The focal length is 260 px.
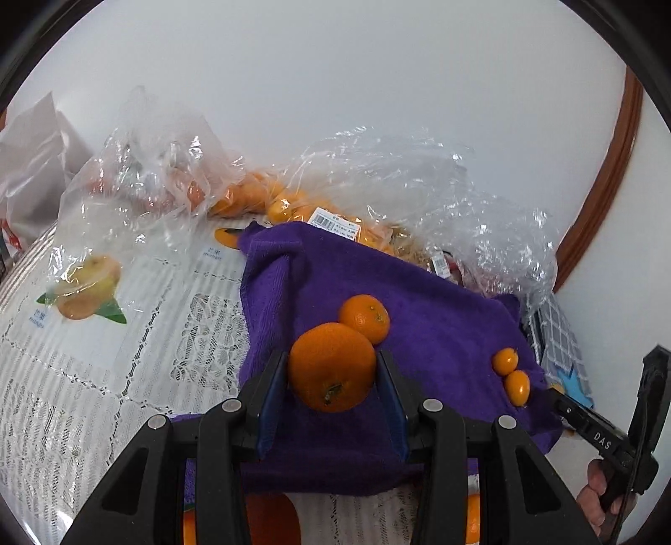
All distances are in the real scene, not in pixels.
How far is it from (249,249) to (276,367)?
105 millimetres

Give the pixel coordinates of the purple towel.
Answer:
(419, 293)

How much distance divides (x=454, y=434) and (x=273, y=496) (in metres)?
0.10

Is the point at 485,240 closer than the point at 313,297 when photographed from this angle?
No

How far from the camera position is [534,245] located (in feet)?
0.98

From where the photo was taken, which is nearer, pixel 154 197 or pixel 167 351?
pixel 167 351

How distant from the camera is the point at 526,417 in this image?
205 millimetres

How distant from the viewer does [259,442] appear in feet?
0.22

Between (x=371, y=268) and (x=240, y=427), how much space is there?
22.2cm

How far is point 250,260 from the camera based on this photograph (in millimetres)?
176

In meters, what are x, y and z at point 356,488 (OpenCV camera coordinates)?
(0.014, 0.109, 0.111)

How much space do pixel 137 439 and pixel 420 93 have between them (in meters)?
0.46

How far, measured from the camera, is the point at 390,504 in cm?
11.6

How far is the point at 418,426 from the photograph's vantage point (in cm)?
7.1

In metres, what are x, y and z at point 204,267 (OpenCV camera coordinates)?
(-0.109, -0.020, 0.201)

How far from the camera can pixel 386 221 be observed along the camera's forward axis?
0.34 m

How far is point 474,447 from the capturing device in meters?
0.06

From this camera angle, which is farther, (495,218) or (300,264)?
(495,218)
